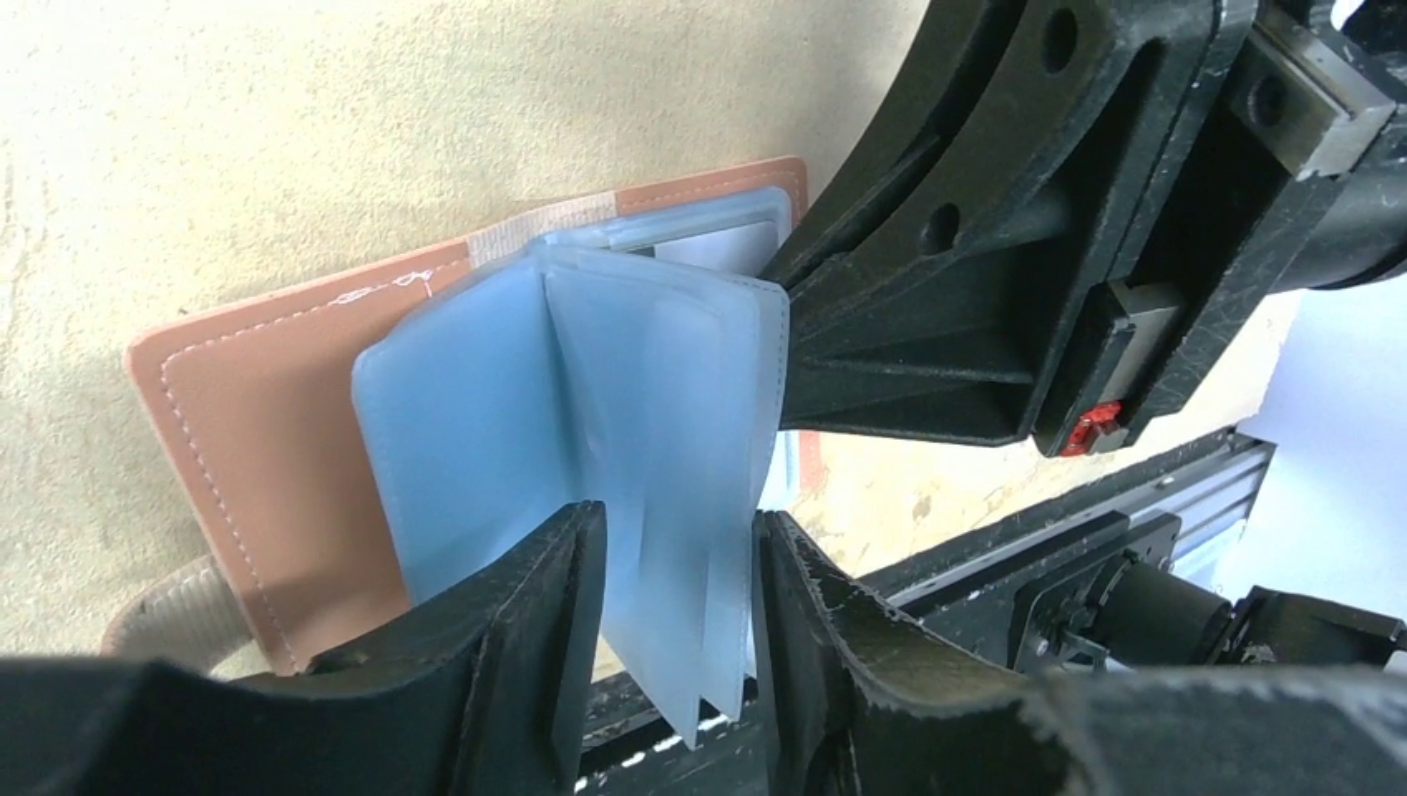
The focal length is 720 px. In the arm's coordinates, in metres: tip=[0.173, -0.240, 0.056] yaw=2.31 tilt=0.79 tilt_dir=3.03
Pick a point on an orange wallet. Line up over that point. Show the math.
Orange wallet: pixel (241, 372)
Where the gripper would land: (677, 519)
Error right in the picture: about -0.067 m
Error up in the picture: about 0.034 m
Picture right, in the arm's axes = (cos(yaw), sin(yaw)) = (cos(2.31), sin(2.31)) = (-0.674, 0.739)
Picture up, in the arm's axes = (-sin(yaw), cos(yaw)) = (-0.739, -0.674)
Move = error right * picture right + error up * picture up = -0.067 * (-0.674, 0.739) + 0.034 * (-0.739, -0.674) = (0.020, -0.072) m
Goal = tip + move = (0.173, -0.240) + (0.020, -0.072) = (0.193, -0.312) m
Length of the move = sqrt(0.020^2 + (-0.072)^2) = 0.075 m
Lined up already (within 0.02 m)? 0.075 >= 0.02, so no
